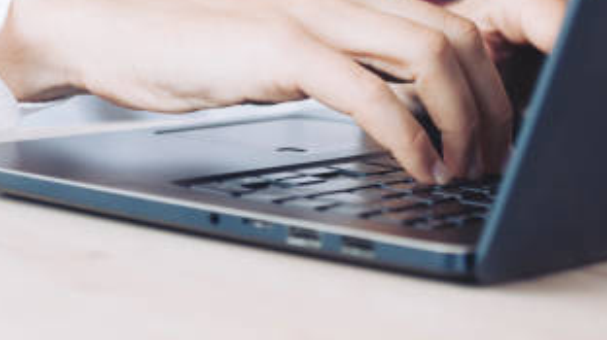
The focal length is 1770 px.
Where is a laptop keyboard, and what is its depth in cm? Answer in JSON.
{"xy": [362, 195], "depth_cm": 67.4}
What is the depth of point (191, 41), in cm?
82.8
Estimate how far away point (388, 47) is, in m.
0.766
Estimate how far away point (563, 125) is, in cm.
56.1
